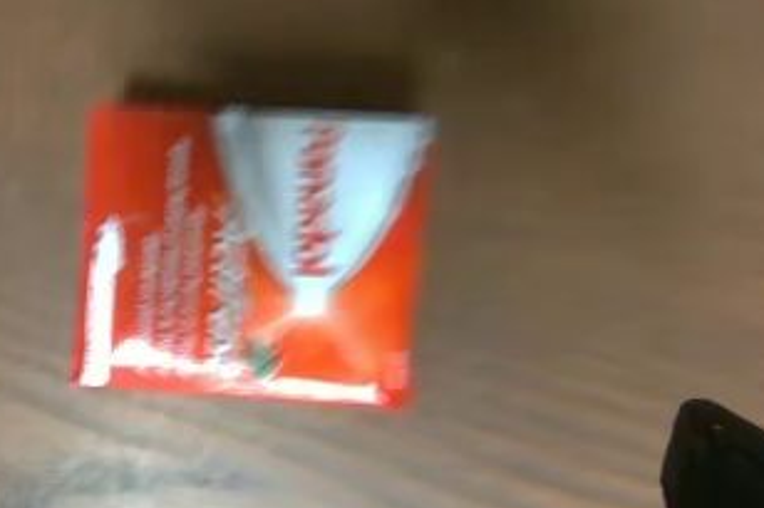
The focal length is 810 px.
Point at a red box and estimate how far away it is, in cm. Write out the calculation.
Pixel: (251, 201)
Endpoints: (84, 239), (421, 262)
Apparent span = sqrt((421 - 84)^2 + (262 - 239)^2) = 338 px
Physical span ≈ 8.3 cm
Distance = focal length * physical span / apparent span = 810 * 8.3 / 338 = 19.9 cm
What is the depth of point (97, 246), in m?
0.197
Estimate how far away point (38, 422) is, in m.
0.225
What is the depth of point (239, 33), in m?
0.235
